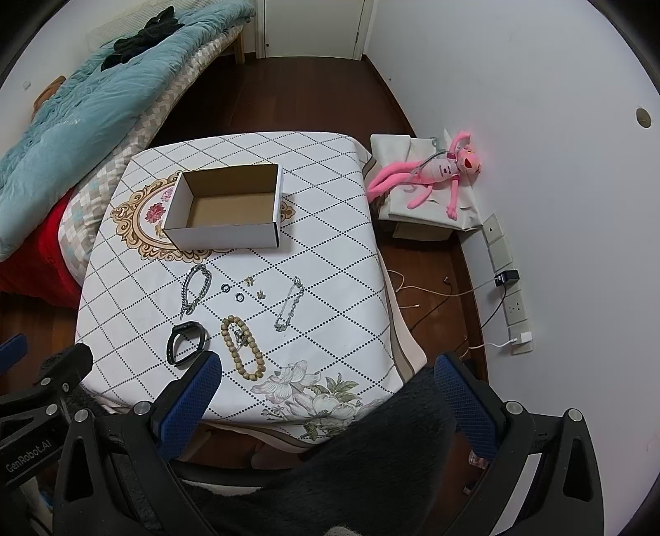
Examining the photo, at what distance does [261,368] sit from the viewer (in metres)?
0.327

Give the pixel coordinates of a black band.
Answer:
[186,342]

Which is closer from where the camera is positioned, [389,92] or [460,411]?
[460,411]

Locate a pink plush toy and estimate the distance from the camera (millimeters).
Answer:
(433, 173), 780 millimeters

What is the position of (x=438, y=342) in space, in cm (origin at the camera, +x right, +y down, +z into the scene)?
(38.8, 22.1, 82.1)

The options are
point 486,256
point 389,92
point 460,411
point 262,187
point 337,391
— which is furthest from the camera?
point 389,92

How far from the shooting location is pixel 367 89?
4.653 feet

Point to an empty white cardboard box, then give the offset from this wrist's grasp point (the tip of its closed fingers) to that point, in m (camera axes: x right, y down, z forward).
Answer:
[225,208], offset (-0.184, -0.163, 0.286)

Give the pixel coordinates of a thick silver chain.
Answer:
(196,289)

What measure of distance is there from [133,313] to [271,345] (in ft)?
0.814

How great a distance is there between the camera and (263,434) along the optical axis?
365 millimetres

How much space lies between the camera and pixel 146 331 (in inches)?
12.77

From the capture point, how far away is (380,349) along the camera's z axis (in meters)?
0.356

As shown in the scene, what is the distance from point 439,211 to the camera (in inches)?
30.78

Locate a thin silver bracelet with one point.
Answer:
[290,304]

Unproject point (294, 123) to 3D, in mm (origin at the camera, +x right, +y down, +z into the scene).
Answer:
(-183, -849, 1180)

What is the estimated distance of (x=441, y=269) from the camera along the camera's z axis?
3.024ft

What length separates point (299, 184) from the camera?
1.484 feet

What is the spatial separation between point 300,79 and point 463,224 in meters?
1.542

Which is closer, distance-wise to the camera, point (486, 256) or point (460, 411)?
point (460, 411)

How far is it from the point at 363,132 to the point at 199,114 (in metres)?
1.005

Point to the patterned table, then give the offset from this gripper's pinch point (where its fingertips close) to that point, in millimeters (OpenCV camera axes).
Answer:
(330, 256), offset (3, -74, 275)

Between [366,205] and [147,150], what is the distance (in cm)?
56.6
